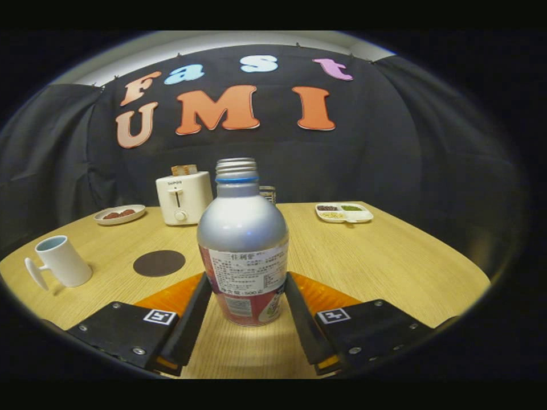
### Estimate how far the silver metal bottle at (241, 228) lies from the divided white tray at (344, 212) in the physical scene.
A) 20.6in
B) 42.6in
A

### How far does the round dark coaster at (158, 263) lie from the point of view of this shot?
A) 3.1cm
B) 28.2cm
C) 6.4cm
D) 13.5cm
B

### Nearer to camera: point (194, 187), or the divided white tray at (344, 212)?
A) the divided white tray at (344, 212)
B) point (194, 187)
B

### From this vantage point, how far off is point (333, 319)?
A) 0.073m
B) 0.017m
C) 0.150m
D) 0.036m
A

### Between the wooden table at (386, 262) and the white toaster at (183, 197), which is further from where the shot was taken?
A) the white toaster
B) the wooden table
A

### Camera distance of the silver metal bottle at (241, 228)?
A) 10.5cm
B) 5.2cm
A

